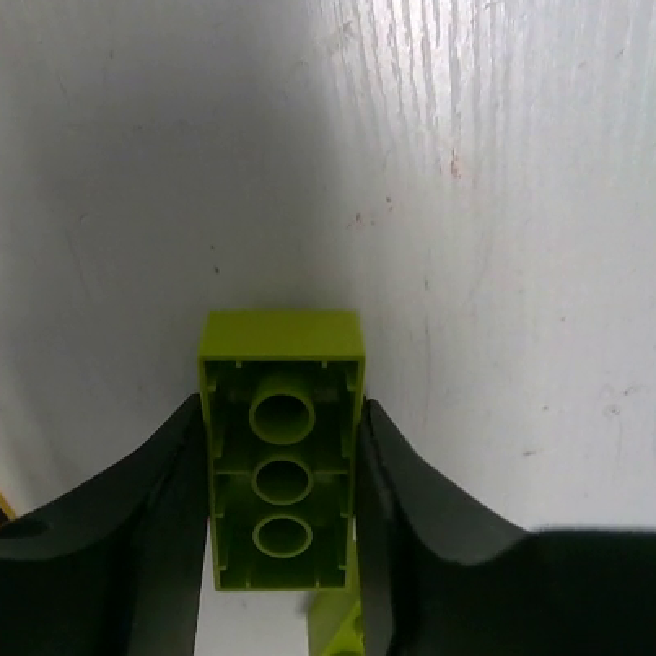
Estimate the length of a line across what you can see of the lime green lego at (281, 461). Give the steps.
Physical size: about 6.2 cm
Edges: (281, 311), (281, 588)
Apparent size = 588 - 311 = 277 px
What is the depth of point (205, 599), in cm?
18.0
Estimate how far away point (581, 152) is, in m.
0.125
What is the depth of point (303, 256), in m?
0.132
